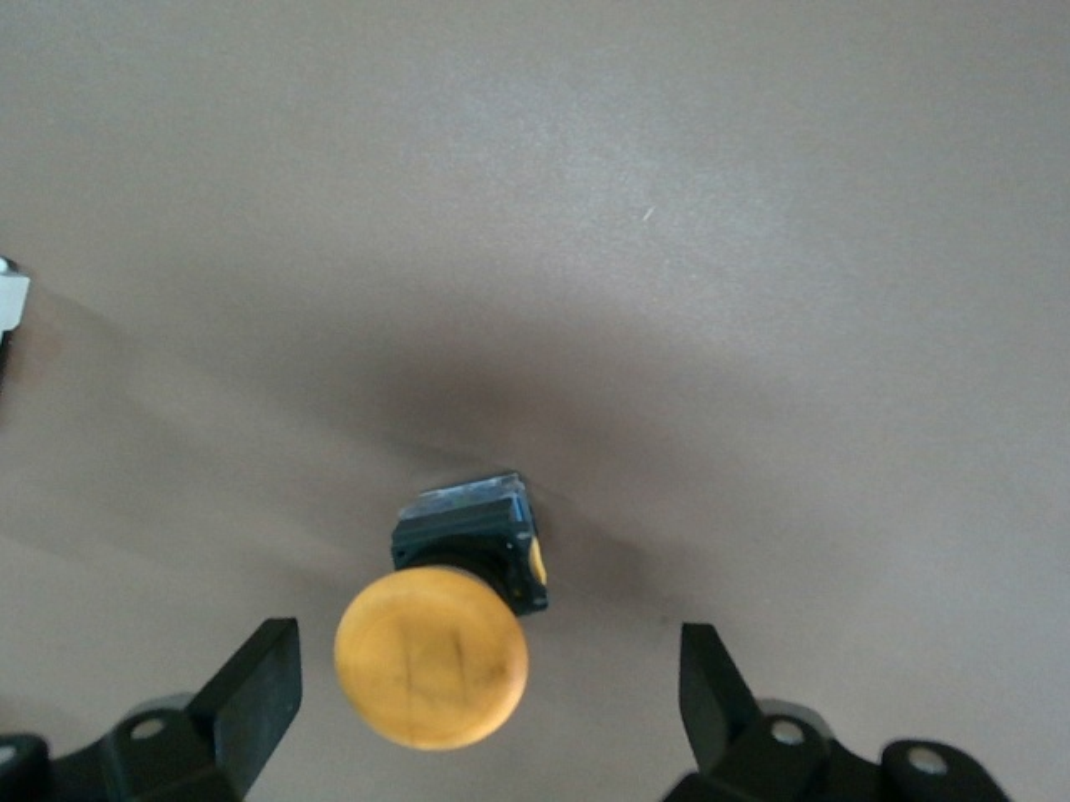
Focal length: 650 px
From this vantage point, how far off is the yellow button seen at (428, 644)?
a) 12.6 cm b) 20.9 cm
a) 12.6 cm
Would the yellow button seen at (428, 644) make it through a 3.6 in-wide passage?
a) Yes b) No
a) Yes
